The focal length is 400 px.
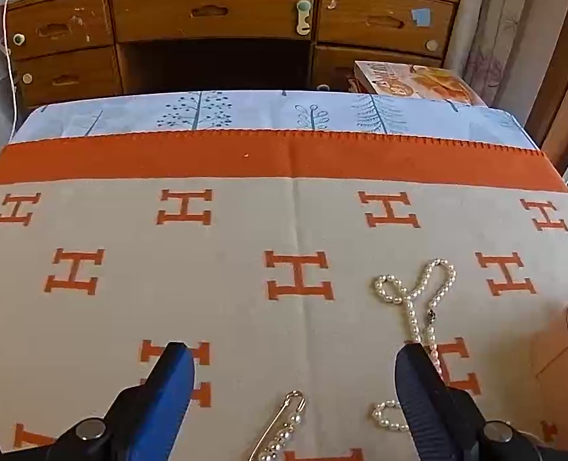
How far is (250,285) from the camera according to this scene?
0.283m

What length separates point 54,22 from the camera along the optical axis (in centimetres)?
81.5

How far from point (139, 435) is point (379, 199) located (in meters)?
0.311

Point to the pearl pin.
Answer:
(279,431)

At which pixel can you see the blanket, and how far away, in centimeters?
(96, 303), 26.6 centimeters

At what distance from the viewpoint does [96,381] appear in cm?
22.6

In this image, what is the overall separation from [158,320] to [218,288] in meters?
0.048

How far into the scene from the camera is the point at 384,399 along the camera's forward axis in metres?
0.228

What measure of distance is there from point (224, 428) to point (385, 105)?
41.1cm

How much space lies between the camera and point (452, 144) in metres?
0.421

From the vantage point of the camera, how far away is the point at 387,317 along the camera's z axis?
26.9cm

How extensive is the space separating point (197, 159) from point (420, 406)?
333 mm

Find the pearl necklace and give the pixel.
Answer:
(414, 294)

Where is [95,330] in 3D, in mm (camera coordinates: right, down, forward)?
(-131, 68, 252)

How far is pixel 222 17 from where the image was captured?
2.818ft

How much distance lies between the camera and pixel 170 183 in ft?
1.171

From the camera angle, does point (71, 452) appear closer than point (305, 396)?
Yes

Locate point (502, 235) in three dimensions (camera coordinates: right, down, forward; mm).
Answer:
(198, 2, 329)

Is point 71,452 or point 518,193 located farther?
point 518,193

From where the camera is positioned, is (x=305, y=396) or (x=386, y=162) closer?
(x=305, y=396)
